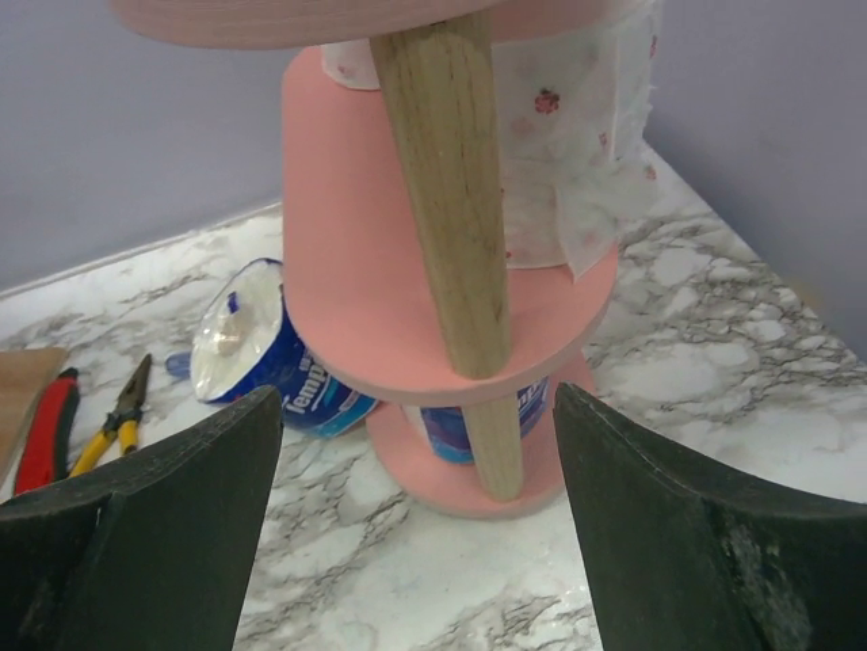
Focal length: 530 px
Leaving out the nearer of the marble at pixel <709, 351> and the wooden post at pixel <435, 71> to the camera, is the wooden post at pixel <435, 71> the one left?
no

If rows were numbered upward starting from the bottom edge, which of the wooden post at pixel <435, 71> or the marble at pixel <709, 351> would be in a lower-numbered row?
the marble

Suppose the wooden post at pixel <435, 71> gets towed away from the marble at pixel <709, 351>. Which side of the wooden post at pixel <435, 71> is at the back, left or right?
right

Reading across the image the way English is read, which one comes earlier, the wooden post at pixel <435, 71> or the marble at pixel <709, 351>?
the wooden post

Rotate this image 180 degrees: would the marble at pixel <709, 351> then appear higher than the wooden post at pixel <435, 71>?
yes

